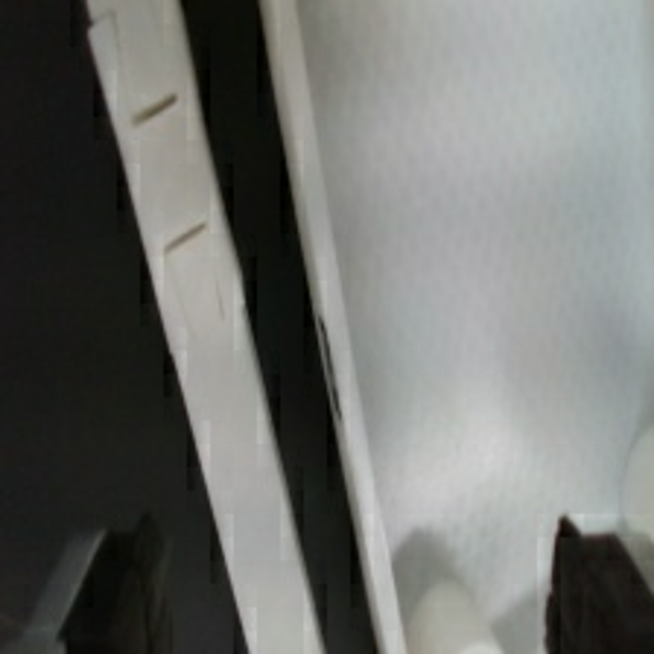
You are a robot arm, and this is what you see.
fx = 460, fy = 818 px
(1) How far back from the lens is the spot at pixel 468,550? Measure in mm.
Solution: 185 mm
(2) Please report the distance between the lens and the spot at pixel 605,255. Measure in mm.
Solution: 183 mm
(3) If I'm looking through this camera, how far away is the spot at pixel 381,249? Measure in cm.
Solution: 16.4 cm
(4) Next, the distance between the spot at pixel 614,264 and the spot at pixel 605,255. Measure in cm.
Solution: 0.5 cm
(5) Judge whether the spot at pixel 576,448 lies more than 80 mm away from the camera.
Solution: yes
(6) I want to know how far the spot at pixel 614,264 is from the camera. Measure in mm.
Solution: 184 mm
